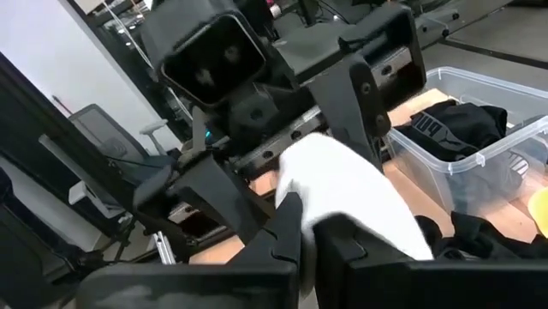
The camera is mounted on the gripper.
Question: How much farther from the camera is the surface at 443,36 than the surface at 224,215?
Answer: 109.0 inches

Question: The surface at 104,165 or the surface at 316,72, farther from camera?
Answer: The surface at 316,72

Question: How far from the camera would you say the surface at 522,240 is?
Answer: 15.6 inches

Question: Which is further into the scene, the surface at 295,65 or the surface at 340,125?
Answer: The surface at 295,65

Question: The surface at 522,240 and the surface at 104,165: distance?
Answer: 28.1 inches

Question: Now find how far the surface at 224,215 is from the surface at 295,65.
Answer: 40.0 inches

